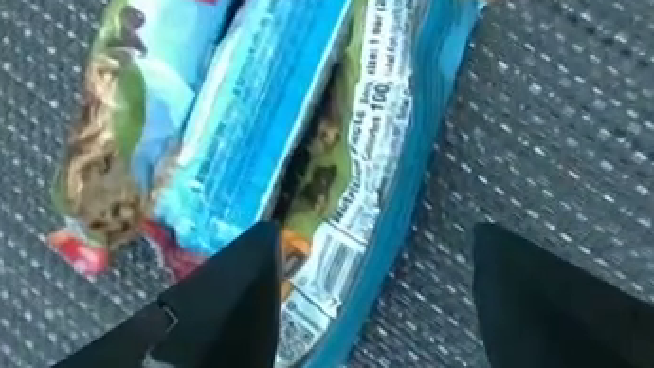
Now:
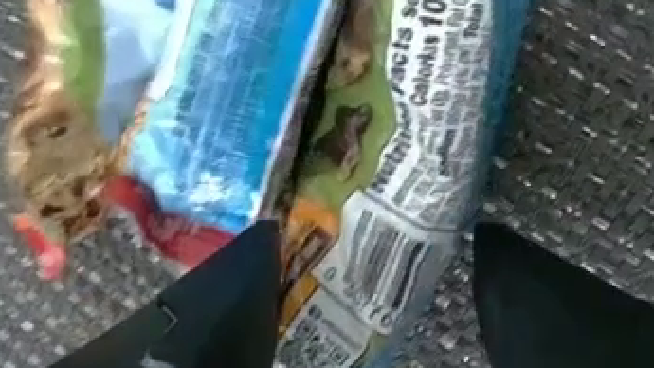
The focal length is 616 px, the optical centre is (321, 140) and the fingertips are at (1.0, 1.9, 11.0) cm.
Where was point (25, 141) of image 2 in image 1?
[81, 175]
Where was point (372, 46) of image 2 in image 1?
[340, 122]
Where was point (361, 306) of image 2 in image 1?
[323, 300]
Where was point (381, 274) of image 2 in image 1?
[337, 278]
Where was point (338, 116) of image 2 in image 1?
[315, 173]
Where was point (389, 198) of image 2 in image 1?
[344, 226]
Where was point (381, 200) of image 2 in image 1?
[339, 227]
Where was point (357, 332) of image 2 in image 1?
[319, 319]
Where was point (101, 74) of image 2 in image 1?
[139, 133]
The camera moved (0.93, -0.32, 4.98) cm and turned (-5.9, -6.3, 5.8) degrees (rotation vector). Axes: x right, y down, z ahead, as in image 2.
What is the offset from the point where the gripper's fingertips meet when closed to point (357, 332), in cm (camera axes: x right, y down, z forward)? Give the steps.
In image 1: (319, 319)
Lens distortion: small
With the camera's turn undone = (319, 319) rotated by (5.9, 6.3, -5.8) degrees = (401, 249)
Disparity in y = 249 - 332 = -83 px
Pixels from centre = 249 - 140 = 109 px
Depth = (focal length * move down - pixels from centre * move ahead) / disparity = (616 * (-0.32) - 109 * 4.98) / (-83) = (-197.12 - 542.82) / (-83) = -739.94 / (-83) = 8.9 cm
Right of the camera = (x - centre x) * depth / focal length = (357 - 321) * 8.9 / 616 = 0.5 cm
Down from the camera = (y - centre y) * depth / focal length = (332 - 140) * 8.9 / 616 = 2.8 cm
From the fingertips = (right, down, depth) - fingertips = (0.5, 2.8, 8.9) - (1.0, 1.9, 11.0) = (-0.5, 0.9, -2.1) cm
Is that point where the fingertips would close? yes
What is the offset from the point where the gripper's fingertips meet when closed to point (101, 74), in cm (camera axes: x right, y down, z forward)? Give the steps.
In image 1: (139, 133)
Lens distortion: small
With the camera's turn undone = (139, 133) rotated by (5.9, 6.3, -5.8) degrees = (207, 85)
Disparity in x = 207 - 101 = 106 px
Pixels from centre = 207 - 321 = -114 px
Depth = (focal length * move right - pixels from centre * move ahead) / disparity = (616 * 0.93 - (-114) * 4.98) / 106 = (572.88 - (-567.72)) / 106 = 1140.6 / 106 = 10.8 cm
Right of the camera = (x - centre x) * depth / focal length = (101 - 321) * 10.8 / 616 = -3.9 cm
Down from the camera = (y - centre y) * depth / focal length = (74 - 140) * 10.8 / 616 = -1.2 cm
From the fingertips = (right, down, depth) - fingertips = (-3.9, -1.2, 10.8) - (1.0, 1.9, 11.0) = (-4.9, -3.1, -0.2) cm
Is that point where the fingertips would close? no
